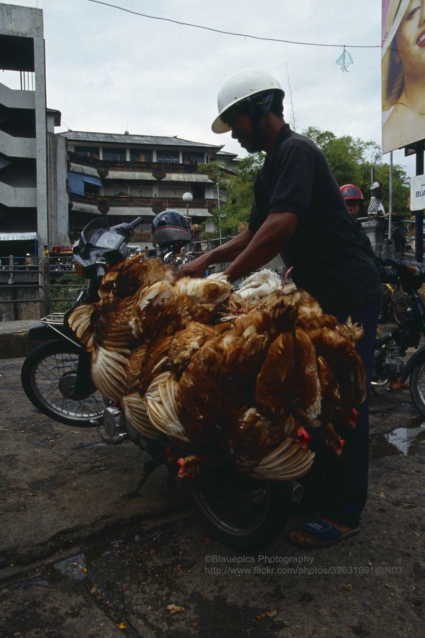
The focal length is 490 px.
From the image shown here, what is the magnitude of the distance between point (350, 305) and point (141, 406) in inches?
42.5

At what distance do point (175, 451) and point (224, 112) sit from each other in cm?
159

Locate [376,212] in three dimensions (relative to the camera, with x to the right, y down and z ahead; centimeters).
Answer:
(460, -297, 1369)

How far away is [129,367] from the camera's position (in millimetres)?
2367

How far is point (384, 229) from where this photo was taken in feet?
39.6

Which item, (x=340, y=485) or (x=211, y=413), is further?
(x=340, y=485)

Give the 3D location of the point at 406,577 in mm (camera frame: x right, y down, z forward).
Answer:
(814, 1086, 2051)

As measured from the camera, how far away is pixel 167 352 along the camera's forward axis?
2180 mm

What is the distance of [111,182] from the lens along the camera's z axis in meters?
45.0

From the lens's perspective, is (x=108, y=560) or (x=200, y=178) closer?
(x=108, y=560)

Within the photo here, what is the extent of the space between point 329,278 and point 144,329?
91 centimetres

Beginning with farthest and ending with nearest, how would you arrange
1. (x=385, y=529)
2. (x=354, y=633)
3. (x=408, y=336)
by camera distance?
(x=408, y=336), (x=385, y=529), (x=354, y=633)

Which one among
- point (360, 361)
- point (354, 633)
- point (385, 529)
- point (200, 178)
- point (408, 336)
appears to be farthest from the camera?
point (200, 178)

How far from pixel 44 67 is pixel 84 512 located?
1380 inches

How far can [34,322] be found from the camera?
10328 millimetres

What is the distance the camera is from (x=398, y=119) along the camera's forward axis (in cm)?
1056

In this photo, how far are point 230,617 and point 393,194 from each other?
34.9 m

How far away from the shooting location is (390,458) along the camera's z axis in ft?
11.1

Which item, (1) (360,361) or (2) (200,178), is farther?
(2) (200,178)

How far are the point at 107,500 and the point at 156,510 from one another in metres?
0.32

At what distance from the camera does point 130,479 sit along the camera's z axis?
305 cm

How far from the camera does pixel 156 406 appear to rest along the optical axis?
6.75 feet

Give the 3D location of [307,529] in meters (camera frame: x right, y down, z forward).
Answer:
(0.44, 0.98, 2.28)
